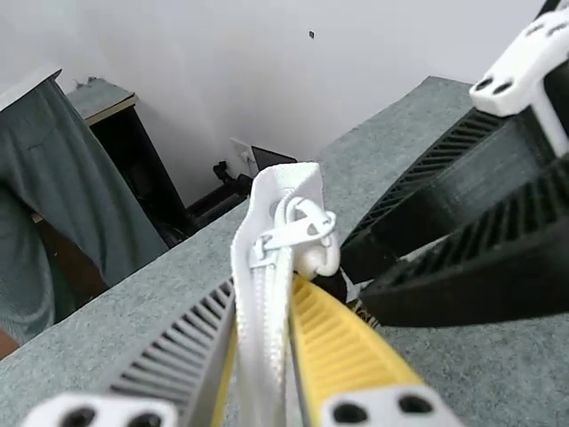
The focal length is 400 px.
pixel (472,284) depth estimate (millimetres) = 82
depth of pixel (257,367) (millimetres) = 105
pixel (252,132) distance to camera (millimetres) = 1572
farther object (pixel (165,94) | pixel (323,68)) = pixel (165,94)
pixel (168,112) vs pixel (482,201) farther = pixel (168,112)
